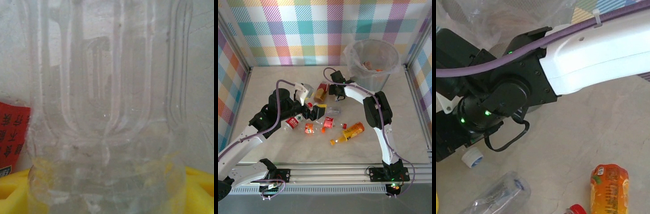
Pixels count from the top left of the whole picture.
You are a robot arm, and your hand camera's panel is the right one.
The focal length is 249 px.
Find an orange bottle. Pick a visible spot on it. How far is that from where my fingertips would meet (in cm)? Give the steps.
Where the fingertips would meet: at (560, 193), depth ≈ 9.3 cm
Orange bottle: at (610, 206), depth ≈ 35.7 cm
Ahead = object depth − fingertip depth = 35.7 − 9.3 = 26.4 cm
Right of the fingertips ≈ 7.4 cm
Down from the fingertips ≈ 12.0 cm
Distance = √(ahead² + right² + down²) = √(26.4² + 7.4² + 12.0²) = 29.9 cm
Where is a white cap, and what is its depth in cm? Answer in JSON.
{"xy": [472, 158], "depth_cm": 41.5}
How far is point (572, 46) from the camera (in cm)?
22.8
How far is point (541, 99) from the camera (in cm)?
26.8
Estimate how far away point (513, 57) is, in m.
0.236
